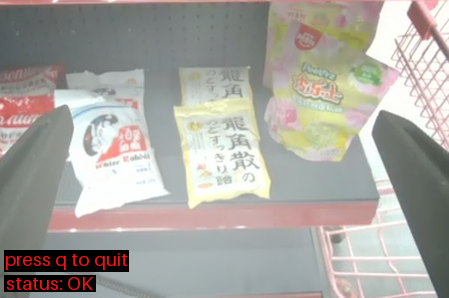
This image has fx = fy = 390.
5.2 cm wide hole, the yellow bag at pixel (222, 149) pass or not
nope
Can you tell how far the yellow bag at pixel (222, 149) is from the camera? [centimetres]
61.8 cm
